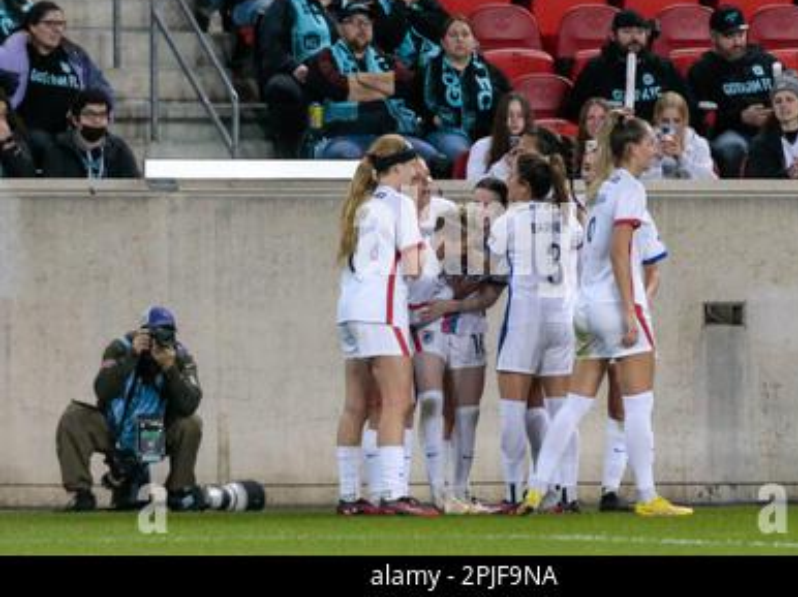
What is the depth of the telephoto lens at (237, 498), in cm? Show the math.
Endpoints: (203, 498), (266, 494)
Real size ≈ 31.9 cm
Size in pixels = √((266 − 203)² + (498 − 494)²) = 63 px
Focal length ≈ 3190 px
Depth = focal length × real size / size in pixels = 3190 × 31.9 / 63 = 1615.3 cm
